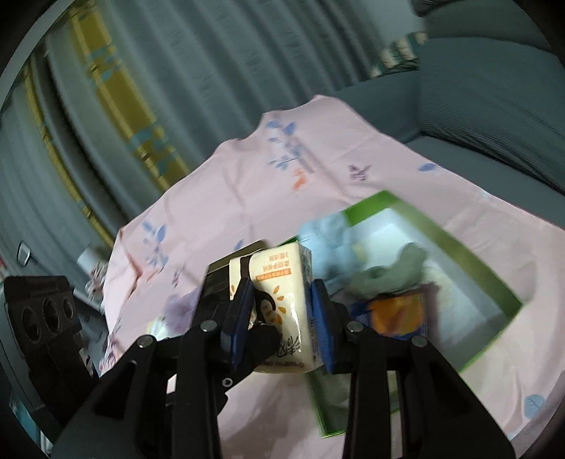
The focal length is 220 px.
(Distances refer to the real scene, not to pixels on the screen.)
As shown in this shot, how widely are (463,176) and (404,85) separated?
463 mm

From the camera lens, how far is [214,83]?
846 millimetres

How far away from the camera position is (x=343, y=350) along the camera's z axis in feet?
0.23

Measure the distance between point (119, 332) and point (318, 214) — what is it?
2.388 feet

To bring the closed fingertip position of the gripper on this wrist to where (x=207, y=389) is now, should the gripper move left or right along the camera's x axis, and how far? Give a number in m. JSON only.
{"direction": "left", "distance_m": 0.024}

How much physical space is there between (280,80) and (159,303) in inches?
42.74

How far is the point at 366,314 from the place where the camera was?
17.5 cm

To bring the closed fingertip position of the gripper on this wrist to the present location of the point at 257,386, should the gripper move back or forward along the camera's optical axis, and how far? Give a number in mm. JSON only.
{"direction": "forward", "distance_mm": 109}

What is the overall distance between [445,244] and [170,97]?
47.40 inches

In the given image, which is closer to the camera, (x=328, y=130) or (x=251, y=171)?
(x=328, y=130)

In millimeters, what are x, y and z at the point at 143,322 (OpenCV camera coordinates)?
(-403, 263, 490)

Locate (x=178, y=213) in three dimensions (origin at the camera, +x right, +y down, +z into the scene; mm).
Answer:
(-357, -62, 678)

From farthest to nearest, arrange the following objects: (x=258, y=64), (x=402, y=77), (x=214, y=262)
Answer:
1. (x=258, y=64)
2. (x=402, y=77)
3. (x=214, y=262)

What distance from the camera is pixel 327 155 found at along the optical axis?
55.0 centimetres

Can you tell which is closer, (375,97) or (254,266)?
(254,266)

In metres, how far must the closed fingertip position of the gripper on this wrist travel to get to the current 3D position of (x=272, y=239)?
0.37

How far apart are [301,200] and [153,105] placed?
3.150 feet

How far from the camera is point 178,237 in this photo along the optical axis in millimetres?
685

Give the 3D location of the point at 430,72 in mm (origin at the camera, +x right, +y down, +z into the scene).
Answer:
(462, -502, 422)

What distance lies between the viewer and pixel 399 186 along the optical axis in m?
0.42

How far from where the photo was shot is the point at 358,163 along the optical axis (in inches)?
20.10

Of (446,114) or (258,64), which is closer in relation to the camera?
(446,114)

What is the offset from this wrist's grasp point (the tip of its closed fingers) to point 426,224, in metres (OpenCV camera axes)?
(0.181, -0.046, 0.106)

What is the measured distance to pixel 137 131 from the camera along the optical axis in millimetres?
855

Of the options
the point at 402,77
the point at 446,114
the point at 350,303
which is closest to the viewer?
the point at 350,303

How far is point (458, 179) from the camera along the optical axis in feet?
1.10

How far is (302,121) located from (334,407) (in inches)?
26.44
